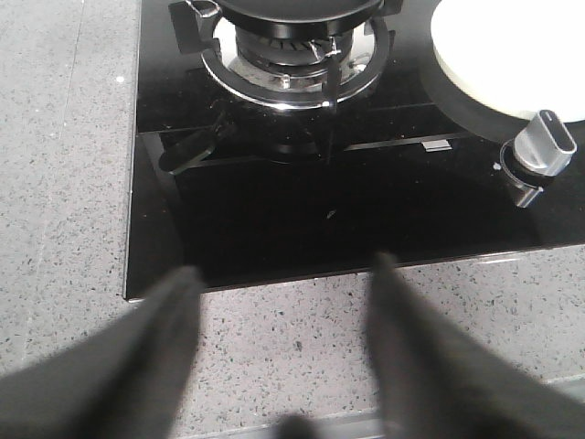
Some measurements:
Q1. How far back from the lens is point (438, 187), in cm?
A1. 34.3

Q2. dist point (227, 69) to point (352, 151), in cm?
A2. 13.4

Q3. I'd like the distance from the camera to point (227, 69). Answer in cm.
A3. 39.5

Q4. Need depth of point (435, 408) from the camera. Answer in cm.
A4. 8.0

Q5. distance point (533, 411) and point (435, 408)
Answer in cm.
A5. 2.0

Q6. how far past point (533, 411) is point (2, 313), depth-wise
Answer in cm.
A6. 22.7

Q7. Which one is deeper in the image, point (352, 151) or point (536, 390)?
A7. point (352, 151)

